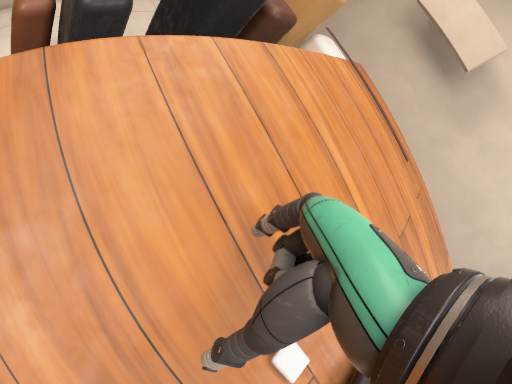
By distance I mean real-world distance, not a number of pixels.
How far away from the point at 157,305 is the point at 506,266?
273.3 cm

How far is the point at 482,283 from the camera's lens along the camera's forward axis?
0.156ft

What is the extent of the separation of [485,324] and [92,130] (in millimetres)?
287

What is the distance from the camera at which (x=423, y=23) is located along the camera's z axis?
1383 mm

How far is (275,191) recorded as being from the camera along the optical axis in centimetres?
32.6

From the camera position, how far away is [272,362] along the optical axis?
0.765 feet

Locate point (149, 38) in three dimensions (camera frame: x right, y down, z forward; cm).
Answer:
(-14.6, -21.1, 28.3)

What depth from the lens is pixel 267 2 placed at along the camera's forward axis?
0.855m

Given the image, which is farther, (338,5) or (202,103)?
(338,5)

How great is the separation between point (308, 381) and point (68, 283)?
0.291 metres

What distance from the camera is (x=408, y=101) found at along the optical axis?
1.743 meters

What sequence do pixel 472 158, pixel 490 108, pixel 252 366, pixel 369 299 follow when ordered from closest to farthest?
pixel 369 299
pixel 252 366
pixel 490 108
pixel 472 158

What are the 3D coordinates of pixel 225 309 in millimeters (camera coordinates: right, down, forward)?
(-30, 117, 232)

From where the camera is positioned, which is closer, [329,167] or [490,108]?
[329,167]

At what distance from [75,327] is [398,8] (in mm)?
2456

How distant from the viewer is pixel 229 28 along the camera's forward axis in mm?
851

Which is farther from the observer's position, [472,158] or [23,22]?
[472,158]

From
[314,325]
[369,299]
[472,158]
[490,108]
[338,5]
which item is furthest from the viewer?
[472,158]

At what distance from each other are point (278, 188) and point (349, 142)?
0.262m

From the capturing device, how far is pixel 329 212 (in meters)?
0.115

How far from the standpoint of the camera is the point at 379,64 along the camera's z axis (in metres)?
1.789

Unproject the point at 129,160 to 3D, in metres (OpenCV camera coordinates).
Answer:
(-0.123, -0.031, 0.224)

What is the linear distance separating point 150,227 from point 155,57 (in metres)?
0.219
